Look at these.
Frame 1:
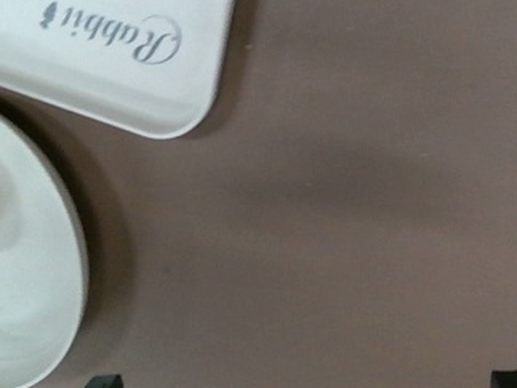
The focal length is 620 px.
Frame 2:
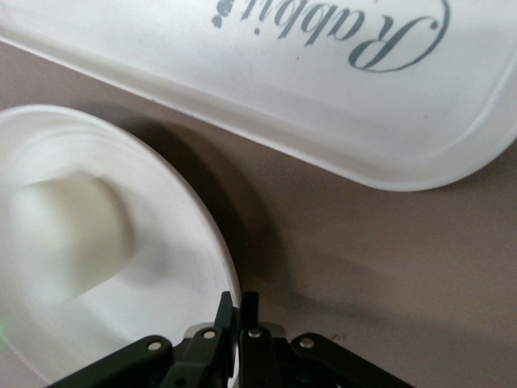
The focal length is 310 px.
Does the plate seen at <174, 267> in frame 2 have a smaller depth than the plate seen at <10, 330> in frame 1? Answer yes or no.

yes

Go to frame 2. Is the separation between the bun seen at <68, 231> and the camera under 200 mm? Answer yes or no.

yes

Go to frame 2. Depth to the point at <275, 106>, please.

about 129 mm

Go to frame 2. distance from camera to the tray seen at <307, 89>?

about 121 mm

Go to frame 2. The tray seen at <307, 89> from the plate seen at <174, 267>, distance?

about 121 mm

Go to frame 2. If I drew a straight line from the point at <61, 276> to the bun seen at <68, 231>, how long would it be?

about 23 mm

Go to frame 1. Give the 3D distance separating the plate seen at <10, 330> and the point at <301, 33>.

about 281 mm

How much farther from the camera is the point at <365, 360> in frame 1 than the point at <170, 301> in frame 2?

153 mm

